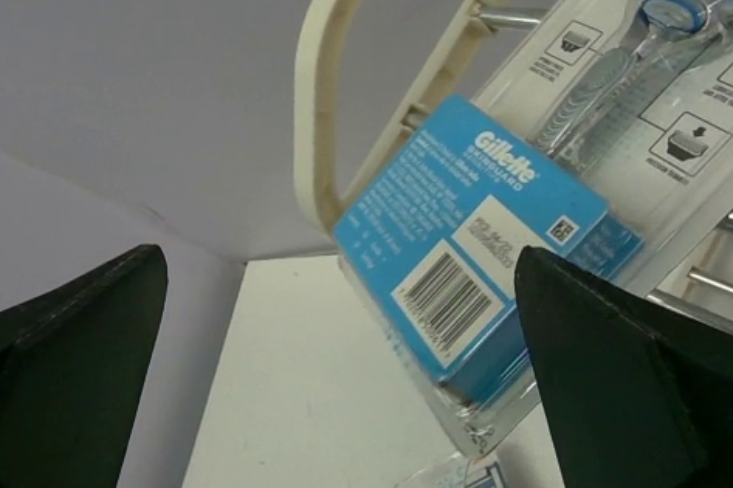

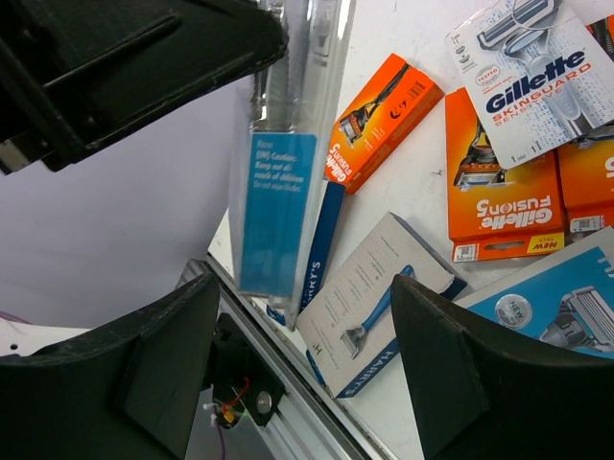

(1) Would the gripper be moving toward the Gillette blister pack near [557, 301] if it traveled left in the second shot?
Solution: No.
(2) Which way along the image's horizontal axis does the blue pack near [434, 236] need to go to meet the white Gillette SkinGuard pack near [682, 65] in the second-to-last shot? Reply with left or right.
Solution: Right.
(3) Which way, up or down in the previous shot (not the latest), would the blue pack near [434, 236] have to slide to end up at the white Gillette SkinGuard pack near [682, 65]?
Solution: Up.
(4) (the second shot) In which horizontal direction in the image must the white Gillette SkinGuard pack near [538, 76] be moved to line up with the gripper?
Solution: Left.
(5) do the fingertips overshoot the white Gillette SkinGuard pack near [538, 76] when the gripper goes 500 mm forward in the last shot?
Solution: Yes.
